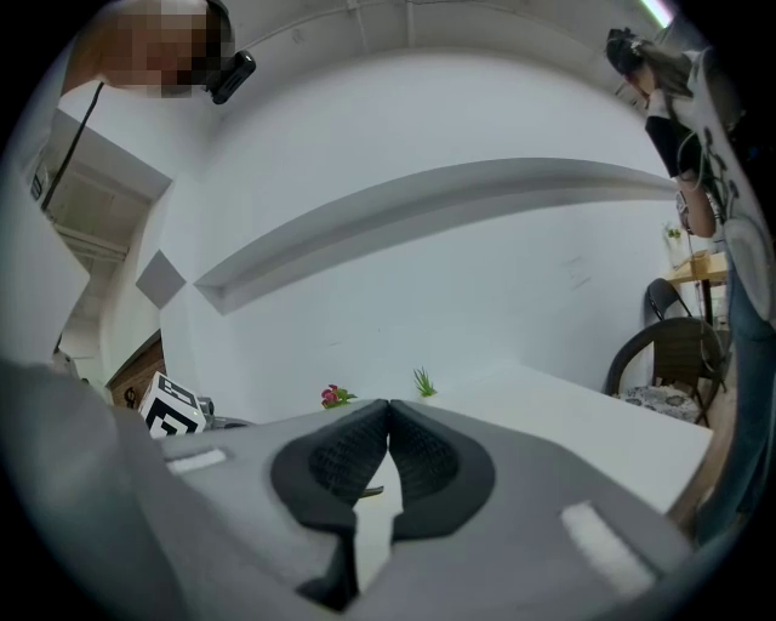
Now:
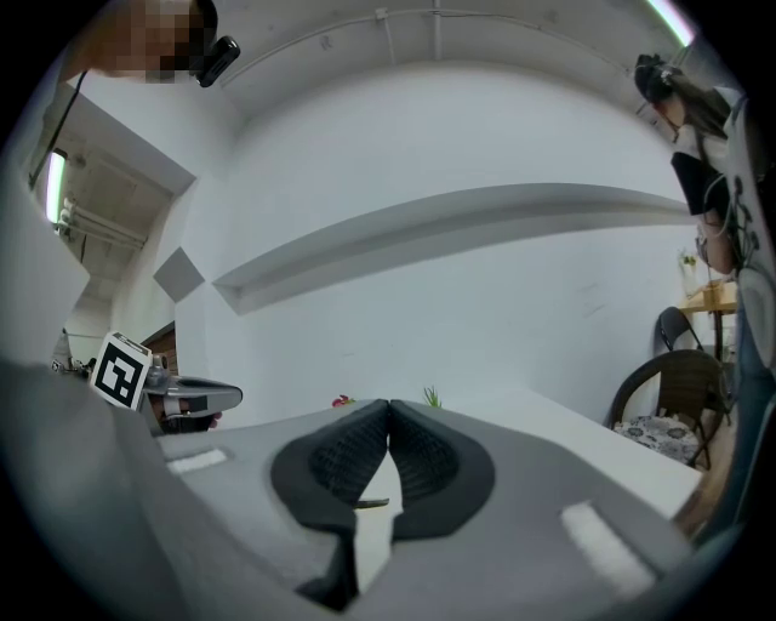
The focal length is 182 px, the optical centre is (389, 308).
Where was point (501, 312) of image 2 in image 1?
[486, 289]
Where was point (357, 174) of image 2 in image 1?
[331, 160]
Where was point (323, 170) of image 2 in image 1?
[297, 159]
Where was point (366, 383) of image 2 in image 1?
[355, 372]
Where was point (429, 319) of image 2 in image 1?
[414, 301]
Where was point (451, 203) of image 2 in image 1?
[428, 182]
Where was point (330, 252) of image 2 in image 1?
[309, 242]
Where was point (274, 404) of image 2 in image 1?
[265, 402]
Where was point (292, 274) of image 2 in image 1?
[273, 267]
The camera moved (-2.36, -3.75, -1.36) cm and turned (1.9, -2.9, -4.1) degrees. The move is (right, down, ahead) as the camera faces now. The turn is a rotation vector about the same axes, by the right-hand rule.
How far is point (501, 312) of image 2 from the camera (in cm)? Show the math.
Same point in image 1: (486, 289)
Lens distortion: too large to triangulate
Depth ≈ 62.1 cm
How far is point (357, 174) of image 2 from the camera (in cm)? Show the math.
Same point in image 1: (331, 160)
Lens distortion: too large to triangulate
Depth ≈ 60.2 cm
